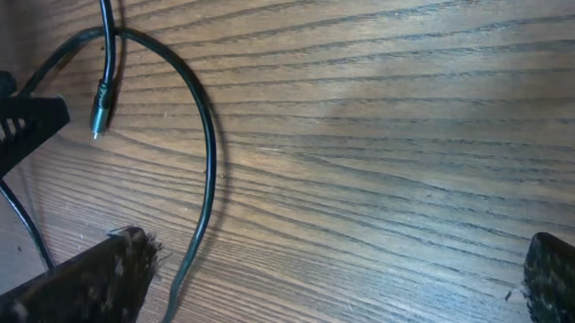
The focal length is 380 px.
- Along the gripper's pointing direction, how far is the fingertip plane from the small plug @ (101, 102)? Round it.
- about 5 in
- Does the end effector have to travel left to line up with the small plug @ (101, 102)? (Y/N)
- Y
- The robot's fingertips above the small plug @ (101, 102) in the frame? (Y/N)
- N
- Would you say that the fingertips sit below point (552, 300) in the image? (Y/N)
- N
